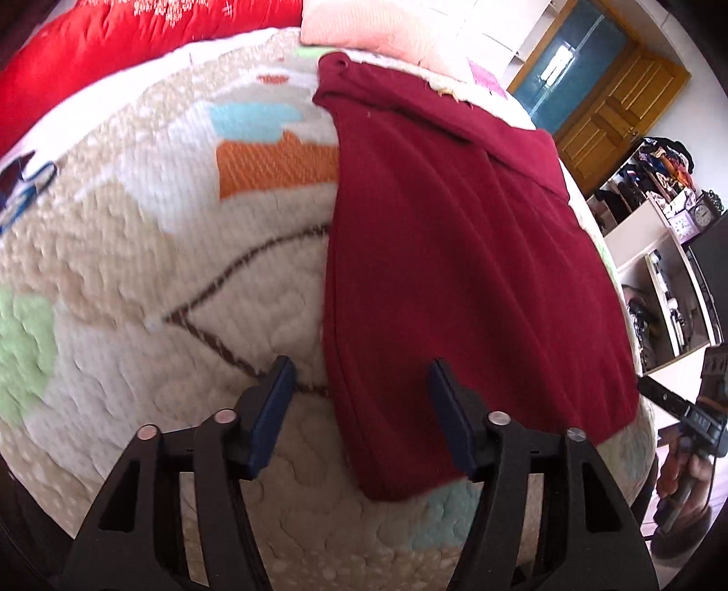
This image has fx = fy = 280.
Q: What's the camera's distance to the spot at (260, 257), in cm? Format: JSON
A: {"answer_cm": 14.4}
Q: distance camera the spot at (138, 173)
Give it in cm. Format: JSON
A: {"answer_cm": 13.8}
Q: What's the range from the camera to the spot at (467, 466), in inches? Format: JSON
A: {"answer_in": 2.6}
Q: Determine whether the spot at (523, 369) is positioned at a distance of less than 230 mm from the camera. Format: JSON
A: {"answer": true}
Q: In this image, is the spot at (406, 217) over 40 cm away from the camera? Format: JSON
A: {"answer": false}
